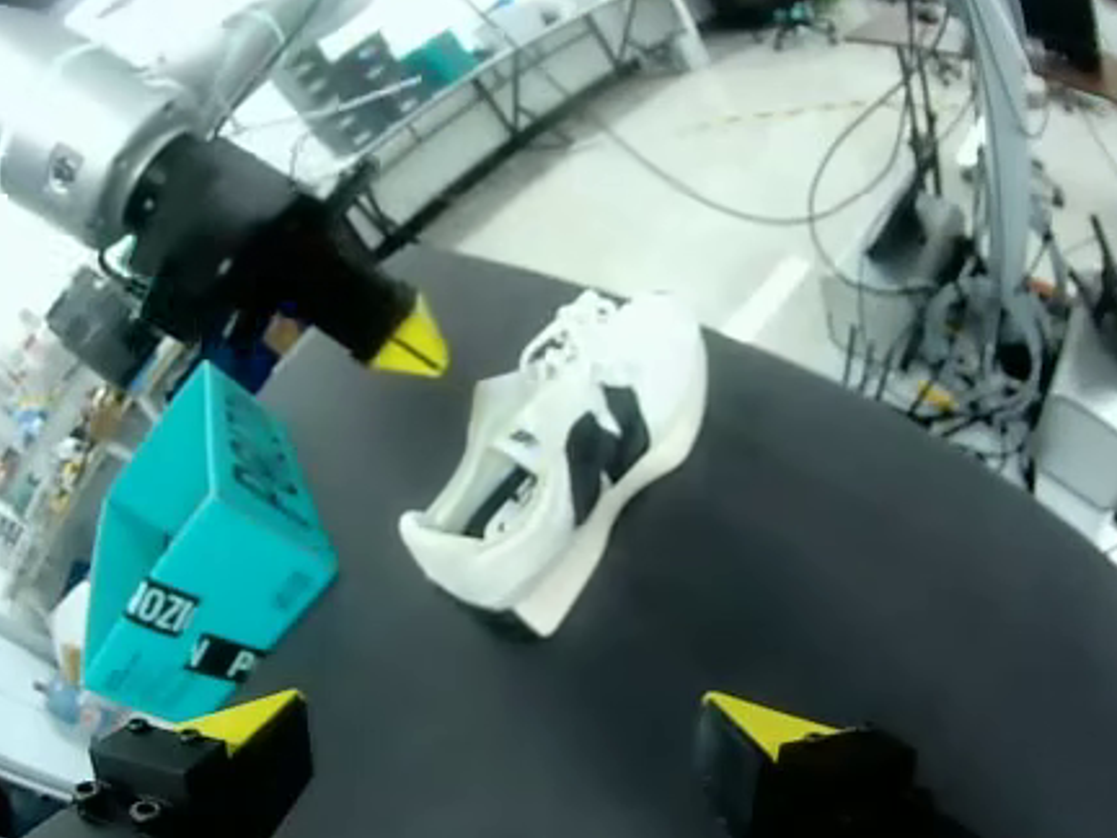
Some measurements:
Give your best guess for how wide the shoe at column 598, row 412 is.

5.3 inches

